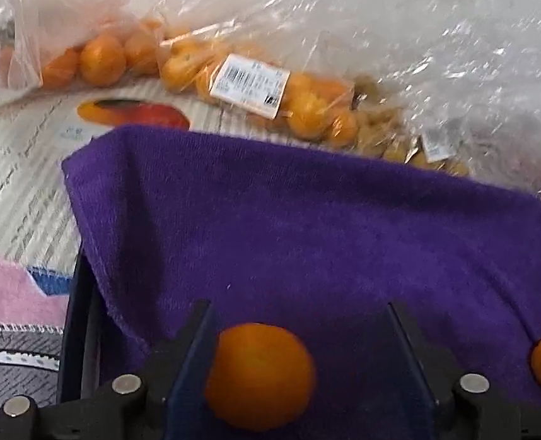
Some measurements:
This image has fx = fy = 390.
Tell me by how much the spot at pixel (352, 171) is farther from the camera than the orange at (261, 376). Measure in centimeters. Leave out the unit. -> 10.8
Tell me by how much the spot at pixel (92, 220) is farther from the camera than the spot at pixel (268, 374). Measure in centimeters. Leave out the unit. -> 2.0
Tell me by how much the spot at pixel (275, 339) is farther from the camera than the spot at pixel (456, 372). Measure in centimeters. Leave out the unit. -> 5.2
Give the depth of the purple towel at (337, 225) relative to the camera. Measure in centimeters. Leave out the unit. -> 22.6
Estimate the distance between the camera and the spot at pixel (172, 108). Measure in centimeters. Leave out the unit. -> 27.7
So how far away from us is the spot at pixel (506, 330) in this picture in centimeters? Leave out the unit. -> 20.0
In the actual world, the orange at (261, 376) is how far from the purple towel at (337, 225) in centimeters? Leave out the unit. -> 12.4
